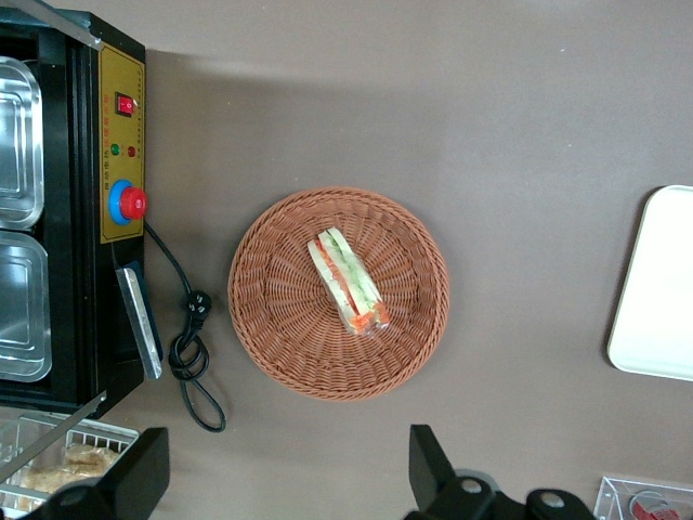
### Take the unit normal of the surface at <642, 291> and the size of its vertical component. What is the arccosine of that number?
approximately 6°

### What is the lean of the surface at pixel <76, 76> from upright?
approximately 64°

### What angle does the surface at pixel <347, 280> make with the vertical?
approximately 40°

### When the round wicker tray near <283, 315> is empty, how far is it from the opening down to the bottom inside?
approximately 0.045 meters

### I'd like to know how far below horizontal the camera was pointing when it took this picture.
approximately 79°

